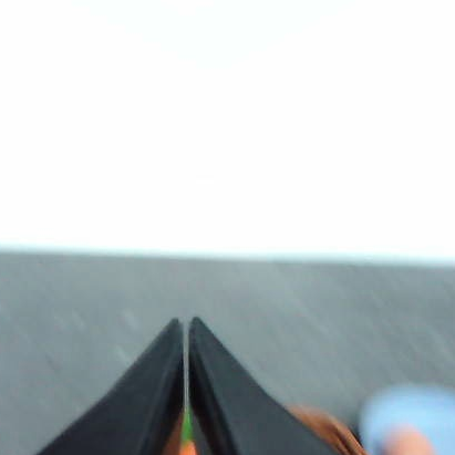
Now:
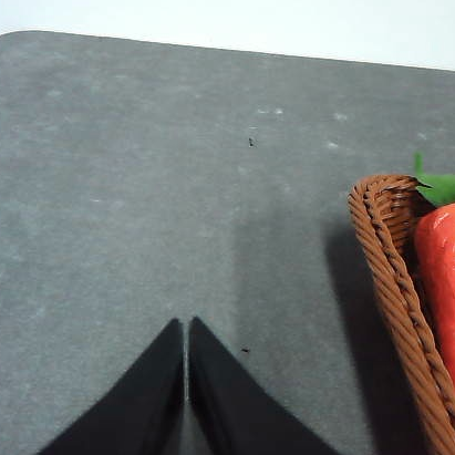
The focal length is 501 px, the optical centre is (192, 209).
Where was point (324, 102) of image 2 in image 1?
[114, 298]
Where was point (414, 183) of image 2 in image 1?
hidden
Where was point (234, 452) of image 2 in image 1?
on the gripper
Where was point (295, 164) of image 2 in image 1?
[82, 377]
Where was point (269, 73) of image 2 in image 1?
[68, 269]
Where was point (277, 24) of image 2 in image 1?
[73, 223]
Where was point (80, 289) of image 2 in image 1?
out of view
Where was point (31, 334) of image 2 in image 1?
out of view
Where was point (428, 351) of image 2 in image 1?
out of view
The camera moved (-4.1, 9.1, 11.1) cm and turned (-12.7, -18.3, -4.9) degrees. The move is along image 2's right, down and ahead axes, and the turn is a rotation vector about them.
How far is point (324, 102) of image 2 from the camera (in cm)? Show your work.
Same point in image 1: (114, 298)
Lens distortion: small
Without the rotation = (114, 298) rotated by (12.7, 18.3, 4.9) degrees = (273, 185)
Shift in y = 185 - 102 = 83 px
Pixels from centre = 185 - 209 = -24 px
Depth = (focal length * move down - pixels from centre * move ahead) / shift = (501 * 9.1 - (-24) * 11.1) / 83 = (4559.1 - (-266.4)) / 83 = 4825.5 / 83 = 58.1 cm
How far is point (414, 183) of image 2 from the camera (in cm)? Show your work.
Same point in image 1: hidden, so can't triangulate
Depth by eye: about 30.1 cm
